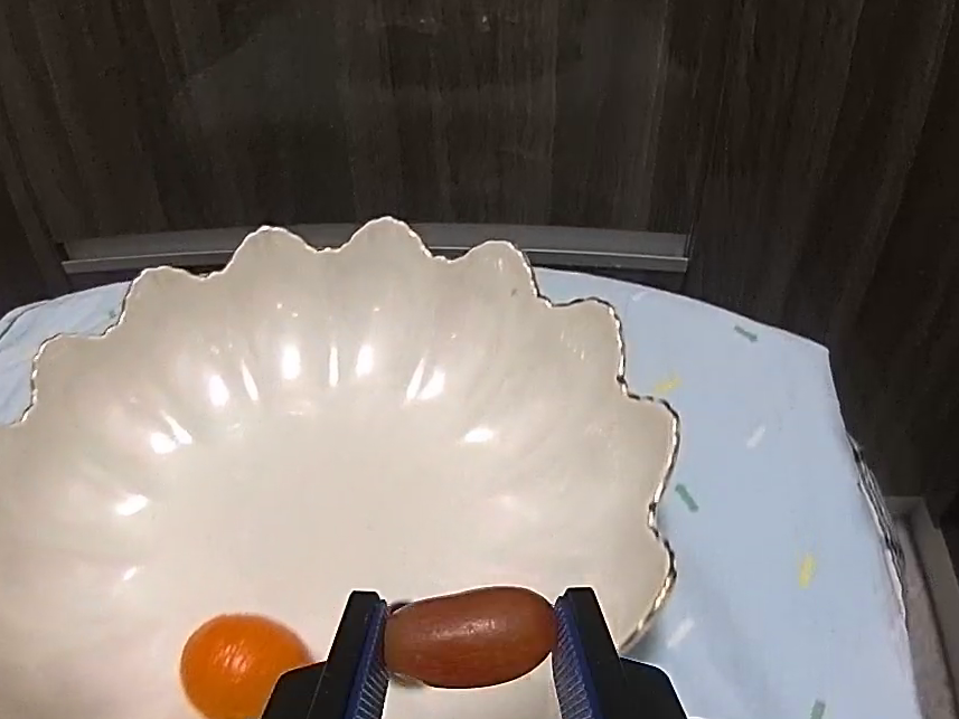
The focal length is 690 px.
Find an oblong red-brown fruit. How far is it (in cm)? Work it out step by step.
Location: (480, 636)
Edge pixels: (461, 592), (478, 687)
Size in the image = √((478 - 461)² + (687 - 592)²) = 97 px
Physical size ≈ 1.7 cm
Distance from the camera = focal length × physical size / size in the image = 690 × 1.7 / 97 = 12.1 cm
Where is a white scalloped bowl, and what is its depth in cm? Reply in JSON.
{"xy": [288, 429], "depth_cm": 32.9}
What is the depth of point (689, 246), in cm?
53.9
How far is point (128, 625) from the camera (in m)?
0.26
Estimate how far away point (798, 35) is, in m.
0.39
